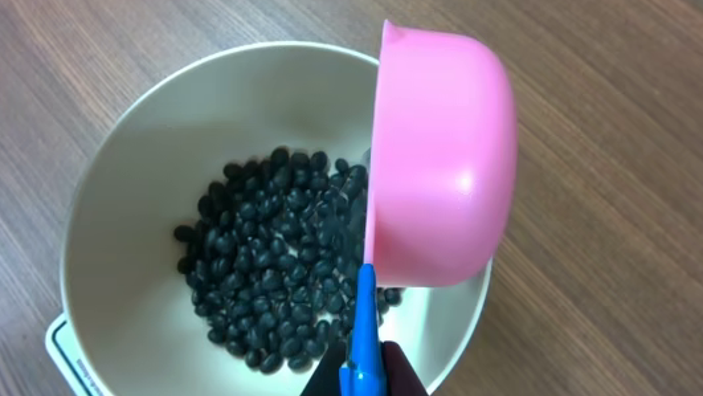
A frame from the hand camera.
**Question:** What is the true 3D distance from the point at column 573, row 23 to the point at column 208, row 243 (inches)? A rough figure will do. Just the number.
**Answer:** 11

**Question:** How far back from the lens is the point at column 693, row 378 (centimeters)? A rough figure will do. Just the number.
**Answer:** 23

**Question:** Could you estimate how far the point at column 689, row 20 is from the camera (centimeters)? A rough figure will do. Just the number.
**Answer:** 30

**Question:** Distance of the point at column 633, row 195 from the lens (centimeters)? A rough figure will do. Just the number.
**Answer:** 27

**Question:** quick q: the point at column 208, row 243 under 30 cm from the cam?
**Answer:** yes

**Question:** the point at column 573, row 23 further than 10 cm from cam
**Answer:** yes

